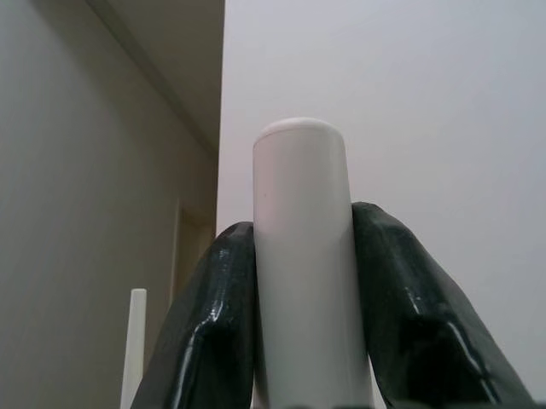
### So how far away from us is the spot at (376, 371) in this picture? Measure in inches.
It's about 2.7 in away.

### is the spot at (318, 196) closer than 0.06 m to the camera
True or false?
False

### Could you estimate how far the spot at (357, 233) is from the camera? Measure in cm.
Around 8.2 cm.

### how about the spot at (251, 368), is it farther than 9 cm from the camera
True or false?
False

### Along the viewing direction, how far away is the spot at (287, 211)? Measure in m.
Roughly 0.082 m from the viewpoint.

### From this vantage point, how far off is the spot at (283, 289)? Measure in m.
About 0.078 m from the camera.

